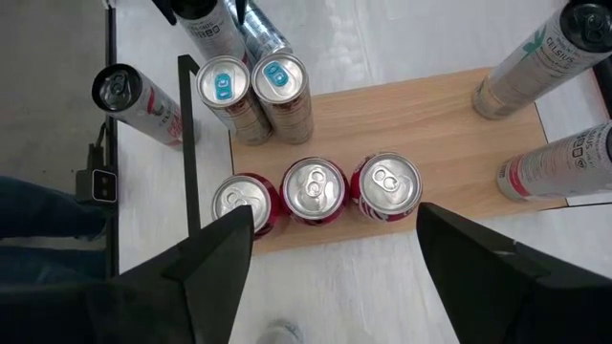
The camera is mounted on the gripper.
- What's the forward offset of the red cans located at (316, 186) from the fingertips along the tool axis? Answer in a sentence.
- For the fingertips to be even with the red cans located at (316, 186), the arm must advance 15.7 centimeters.
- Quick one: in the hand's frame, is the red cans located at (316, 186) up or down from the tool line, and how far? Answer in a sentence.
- The up/down move of the end effector in its own frame that lines it up with the red cans located at (316, 186) is 5.3 centimeters down.
